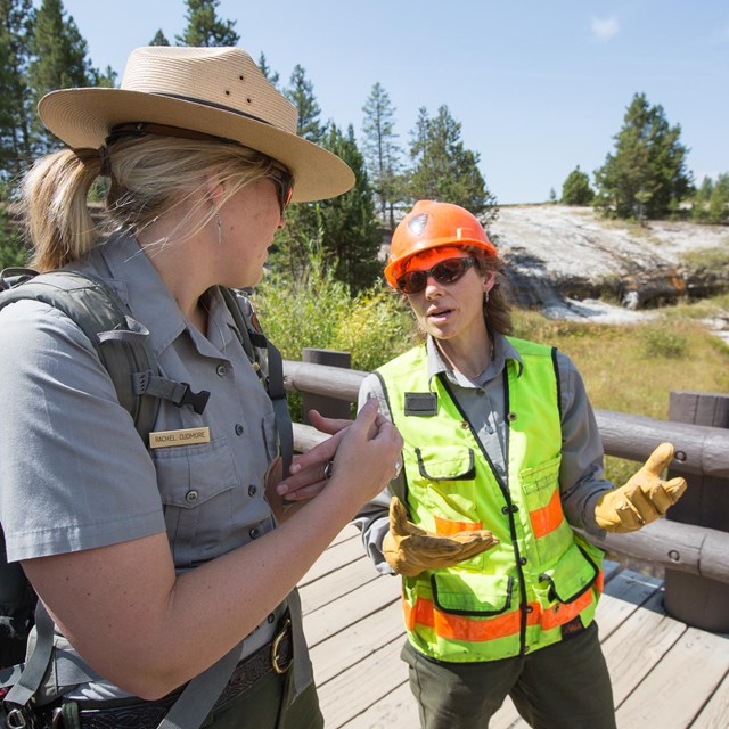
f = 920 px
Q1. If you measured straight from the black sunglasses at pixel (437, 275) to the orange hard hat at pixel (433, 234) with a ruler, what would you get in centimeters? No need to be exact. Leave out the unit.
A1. 7

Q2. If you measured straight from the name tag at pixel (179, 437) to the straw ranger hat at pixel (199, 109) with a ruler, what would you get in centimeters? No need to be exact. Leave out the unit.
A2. 40

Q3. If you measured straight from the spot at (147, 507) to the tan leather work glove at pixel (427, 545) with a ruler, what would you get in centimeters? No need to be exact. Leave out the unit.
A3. 54

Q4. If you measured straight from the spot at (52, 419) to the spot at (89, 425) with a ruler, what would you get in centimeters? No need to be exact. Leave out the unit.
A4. 4

